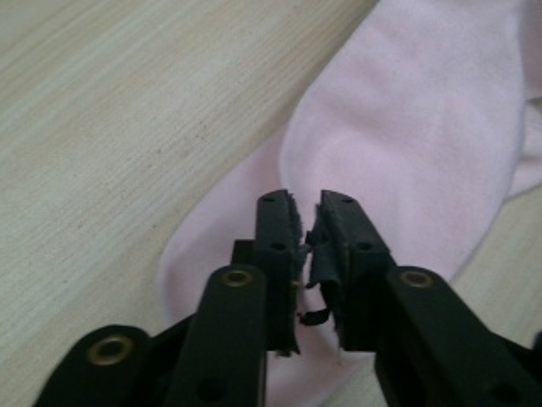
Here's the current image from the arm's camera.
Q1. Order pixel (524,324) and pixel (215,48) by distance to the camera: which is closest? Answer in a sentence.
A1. Of pixel (524,324) and pixel (215,48), the one in front from the camera's view is pixel (524,324).

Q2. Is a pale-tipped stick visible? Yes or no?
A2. no

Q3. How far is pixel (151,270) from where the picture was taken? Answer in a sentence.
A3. The camera's distance to pixel (151,270) comes out to 0.125 m.

